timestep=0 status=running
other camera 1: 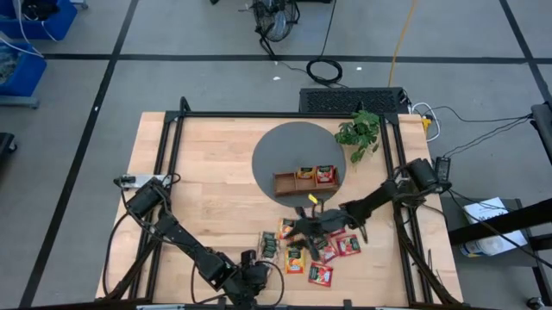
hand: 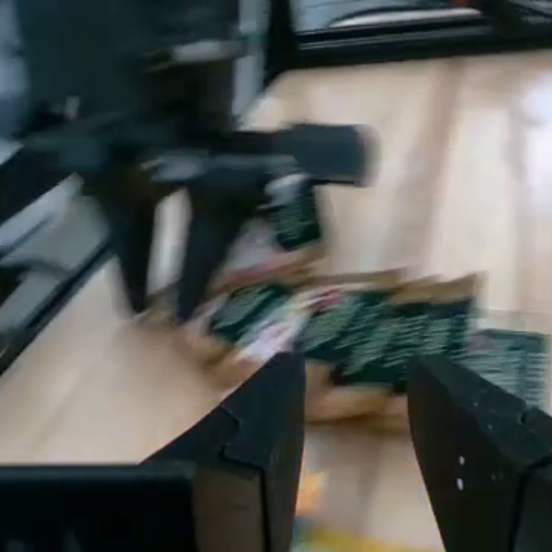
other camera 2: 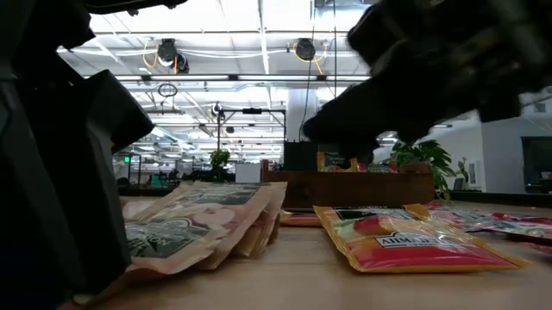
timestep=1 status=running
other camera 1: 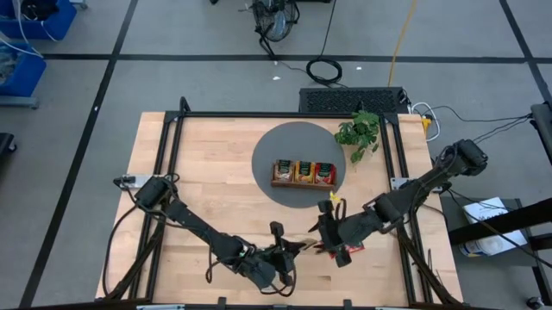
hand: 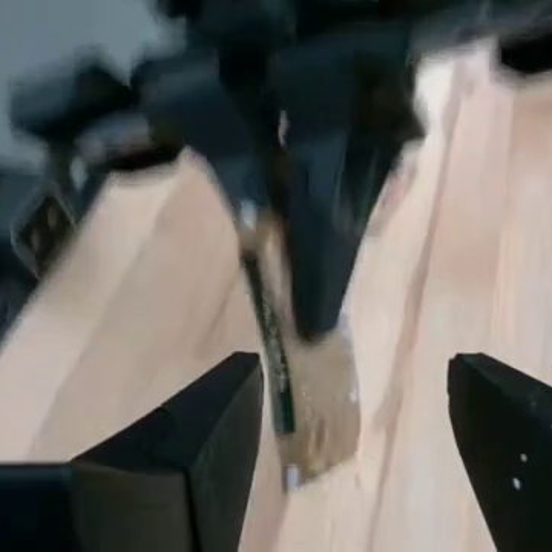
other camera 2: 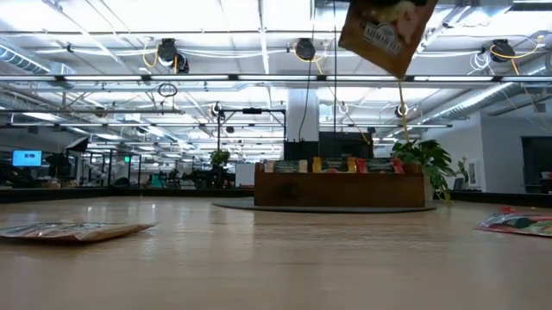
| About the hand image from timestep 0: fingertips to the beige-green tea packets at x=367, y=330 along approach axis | 7.7 cm. |
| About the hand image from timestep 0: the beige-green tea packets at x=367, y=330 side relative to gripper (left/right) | Right. |
